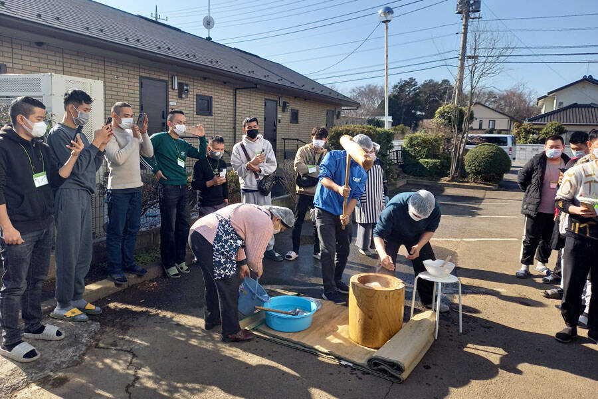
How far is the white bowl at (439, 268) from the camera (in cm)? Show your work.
Endpoints: (424, 266), (455, 266)
Physical span ≈ 30.0 cm
Span in pixels = 455 − 424 = 31 px
Focal length ≈ 410 px
Depth = focal length × physical span / span in pixels = 410 × 30.0 / 31 = 396.8 cm
